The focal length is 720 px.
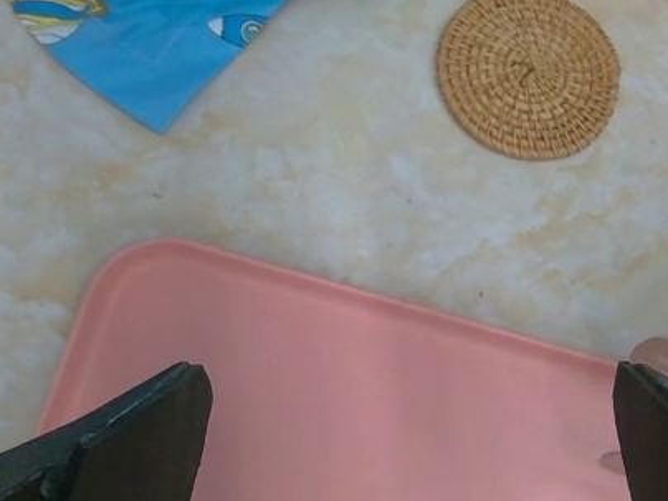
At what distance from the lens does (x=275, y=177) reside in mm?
349

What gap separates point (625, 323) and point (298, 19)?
0.738 ft

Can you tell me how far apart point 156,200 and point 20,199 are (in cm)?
5.9

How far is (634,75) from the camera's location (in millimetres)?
376

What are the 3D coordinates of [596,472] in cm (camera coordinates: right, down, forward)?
(12.1, 10.2, 31.4)

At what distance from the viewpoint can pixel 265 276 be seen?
33.0cm

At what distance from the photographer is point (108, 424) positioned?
109 mm

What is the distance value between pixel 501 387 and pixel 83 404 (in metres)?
0.184

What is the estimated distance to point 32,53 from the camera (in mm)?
361

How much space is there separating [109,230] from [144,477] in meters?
0.237

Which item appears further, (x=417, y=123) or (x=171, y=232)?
(x=417, y=123)

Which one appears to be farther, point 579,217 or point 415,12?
point 415,12

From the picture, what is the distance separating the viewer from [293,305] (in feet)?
1.080

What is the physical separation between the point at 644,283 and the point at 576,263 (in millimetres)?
36

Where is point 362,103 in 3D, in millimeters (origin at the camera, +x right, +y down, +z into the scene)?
(16, -73, 363)

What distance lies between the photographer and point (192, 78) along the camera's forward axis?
1.169 ft

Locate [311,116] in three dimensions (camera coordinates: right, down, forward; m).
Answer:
(-0.010, -0.065, 0.359)

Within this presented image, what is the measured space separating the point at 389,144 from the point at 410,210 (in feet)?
0.117

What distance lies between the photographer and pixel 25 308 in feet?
1.071

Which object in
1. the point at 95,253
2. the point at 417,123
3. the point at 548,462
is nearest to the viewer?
the point at 548,462

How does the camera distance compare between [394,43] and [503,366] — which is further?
[394,43]

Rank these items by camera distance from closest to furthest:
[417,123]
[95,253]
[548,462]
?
1. [548,462]
2. [95,253]
3. [417,123]

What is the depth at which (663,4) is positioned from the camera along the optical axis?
1.279ft
